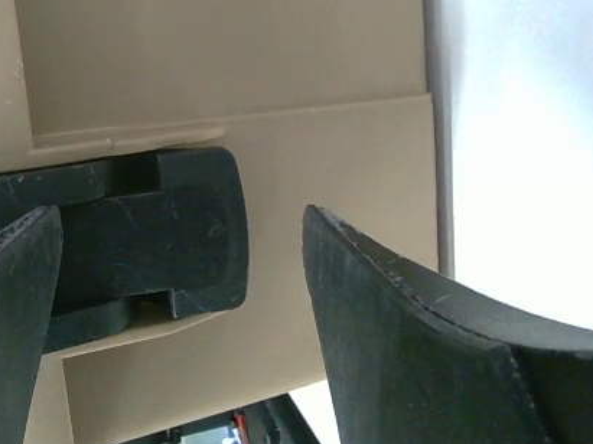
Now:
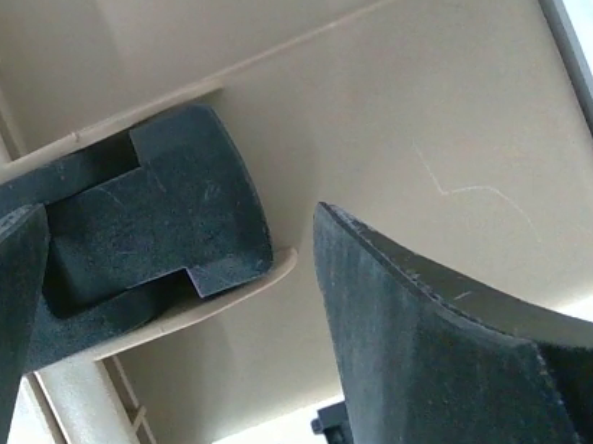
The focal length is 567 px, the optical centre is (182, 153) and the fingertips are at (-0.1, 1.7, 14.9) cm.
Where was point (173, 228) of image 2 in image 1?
[172, 253]
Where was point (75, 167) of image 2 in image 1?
[102, 174]
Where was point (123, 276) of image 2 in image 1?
[113, 285]
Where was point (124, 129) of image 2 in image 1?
[151, 150]
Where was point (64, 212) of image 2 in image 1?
[74, 215]
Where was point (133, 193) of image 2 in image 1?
[146, 213]
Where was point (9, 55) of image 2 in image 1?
[38, 37]
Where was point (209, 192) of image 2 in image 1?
[215, 229]
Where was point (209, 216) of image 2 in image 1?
[207, 250]
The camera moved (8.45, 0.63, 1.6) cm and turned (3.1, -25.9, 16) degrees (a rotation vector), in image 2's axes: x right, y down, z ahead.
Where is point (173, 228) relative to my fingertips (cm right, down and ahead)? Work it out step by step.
In image 1: (172, 253)
Lens distortion: small
Without the rotation = (172, 253) rotated by (-3.1, 25.9, -16) degrees = (481, 258)
Shift in x = 481 - 173 = 308 px
Pixels from centre = 481 - 182 = 299 px
Depth = (focal length * move right - pixels from centre * move ahead) / shift = (567 * 8.45 - 299 * 1.6) / 308 = (4791.15 - 478.4) / 308 = 4312.75 / 308 = 14.0 cm
Right of the camera = (x - centre x) * depth / focal length = (173 - 182) * 14.0 / 567 = -0.2 cm
Down from the camera = (y - centre y) * depth / focal length = (228 - 153) * 14.0 / 567 = 1.9 cm
From the fingertips = (right, down, depth) - fingertips = (-0.2, 1.9, 14.0) - (-0.1, 1.7, 14.9) = (-0.1, 0.2, -0.9) cm
Between the fingers? yes
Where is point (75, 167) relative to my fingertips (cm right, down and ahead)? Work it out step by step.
In image 1: (102, 174)
Lens distortion: small
Without the rotation = (102, 174) rotated by (-3.1, 25.9, -16) degrees = (376, 191)
Shift in x = 376 - 75 = 301 px
Pixels from centre = 376 - 182 = 194 px
Depth = (focal length * move right - pixels from centre * move ahead) / shift = (567 * 8.45 - 194 * 1.6) / 301 = (4791.15 - 310.4) / 301 = 4480.75 / 301 = 14.9 cm
Right of the camera = (x - centre x) * depth / focal length = (75 - 182) * 14.9 / 567 = -2.8 cm
Down from the camera = (y - centre y) * depth / focal length = (167 - 153) * 14.9 / 567 = 0.4 cm
From the fingertips = (right, down, depth) - fingertips = (-2.8, 0.4, 14.9) - (-0.1, 1.7, 14.9) = (-2.7, -1.3, 0.0) cm
Between the fingers? maybe
